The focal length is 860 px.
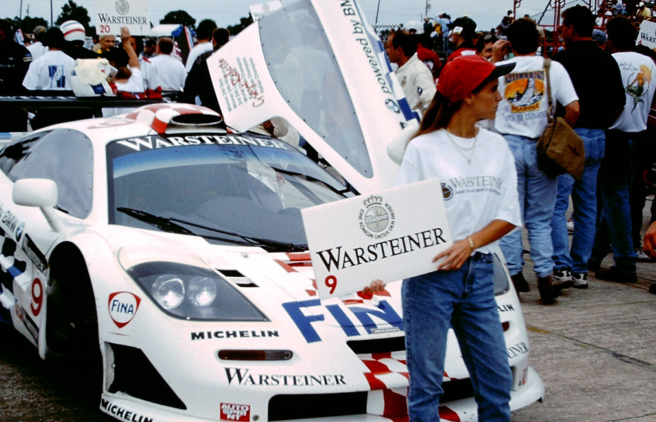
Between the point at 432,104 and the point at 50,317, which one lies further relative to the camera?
the point at 50,317

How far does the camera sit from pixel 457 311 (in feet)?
10.2

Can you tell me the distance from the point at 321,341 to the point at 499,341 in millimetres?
646

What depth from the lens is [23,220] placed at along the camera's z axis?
14.3 ft

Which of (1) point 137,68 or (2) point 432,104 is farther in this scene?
(1) point 137,68

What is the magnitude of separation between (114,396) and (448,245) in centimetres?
145

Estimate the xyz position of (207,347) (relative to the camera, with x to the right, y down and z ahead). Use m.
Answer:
(-0.44, 0.50, 3.11)

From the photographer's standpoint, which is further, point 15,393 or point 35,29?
point 35,29

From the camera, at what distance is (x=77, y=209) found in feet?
13.6

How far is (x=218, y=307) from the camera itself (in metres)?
3.28

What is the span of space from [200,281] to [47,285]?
0.99 m

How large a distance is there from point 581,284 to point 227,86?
10.9ft

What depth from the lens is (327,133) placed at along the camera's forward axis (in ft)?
15.0

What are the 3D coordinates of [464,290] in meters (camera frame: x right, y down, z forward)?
(0.48, 0.28, 3.04)

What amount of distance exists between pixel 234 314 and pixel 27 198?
1201mm

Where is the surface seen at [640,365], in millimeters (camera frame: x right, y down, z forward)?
(1745, 867, 4860)

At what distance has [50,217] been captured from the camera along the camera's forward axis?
3.95 meters

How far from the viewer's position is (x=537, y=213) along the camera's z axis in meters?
6.16

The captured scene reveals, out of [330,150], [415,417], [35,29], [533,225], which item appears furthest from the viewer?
[35,29]

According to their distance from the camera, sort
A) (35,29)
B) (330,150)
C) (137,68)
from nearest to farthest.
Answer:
(330,150) < (137,68) < (35,29)

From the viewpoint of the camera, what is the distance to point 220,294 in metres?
3.34

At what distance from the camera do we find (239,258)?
3.66 metres

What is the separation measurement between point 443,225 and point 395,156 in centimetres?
116
